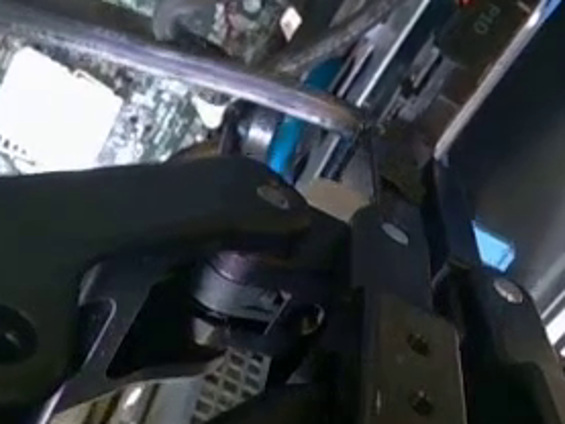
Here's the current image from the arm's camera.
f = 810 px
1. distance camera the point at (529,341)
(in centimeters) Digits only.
11.0
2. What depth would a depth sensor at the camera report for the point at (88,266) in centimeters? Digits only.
8.4
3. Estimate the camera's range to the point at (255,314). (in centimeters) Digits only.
10.9
